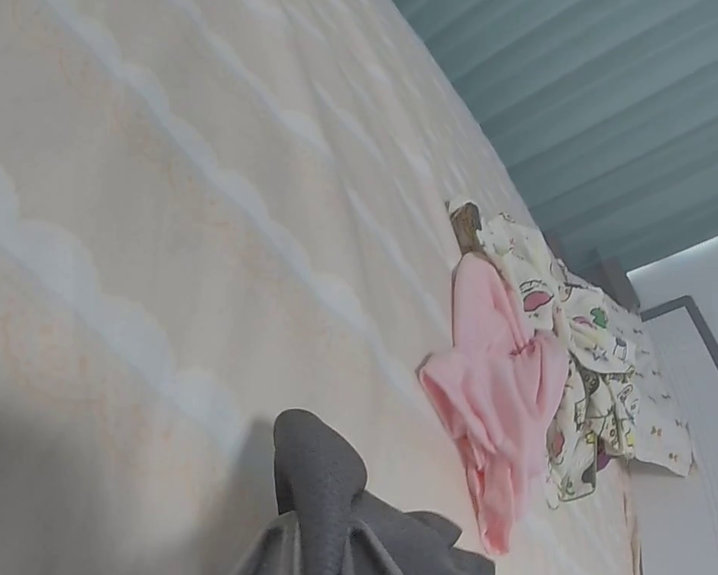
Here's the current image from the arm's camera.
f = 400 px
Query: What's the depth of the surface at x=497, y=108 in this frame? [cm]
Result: 142.8 centimetres.
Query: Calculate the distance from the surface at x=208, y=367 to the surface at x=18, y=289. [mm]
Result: Around 56 millimetres, point to point.
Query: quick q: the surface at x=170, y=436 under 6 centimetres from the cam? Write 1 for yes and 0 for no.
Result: 0
